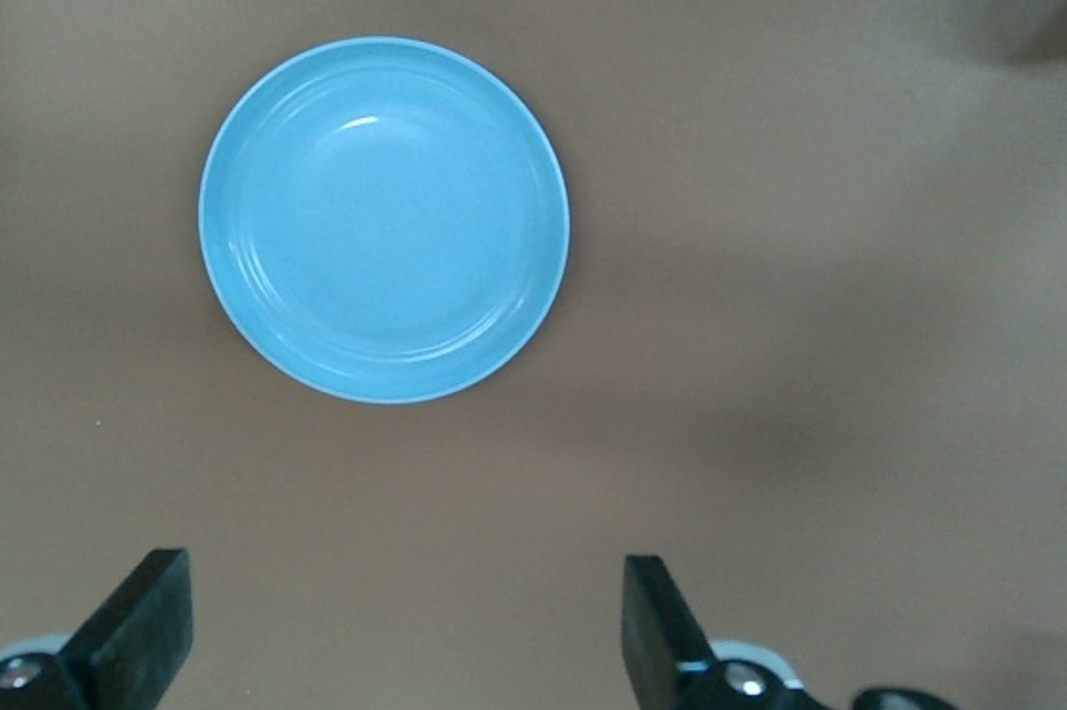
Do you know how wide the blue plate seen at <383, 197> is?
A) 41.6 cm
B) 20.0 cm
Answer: B
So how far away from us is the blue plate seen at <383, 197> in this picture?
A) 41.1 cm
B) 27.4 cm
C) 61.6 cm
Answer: A
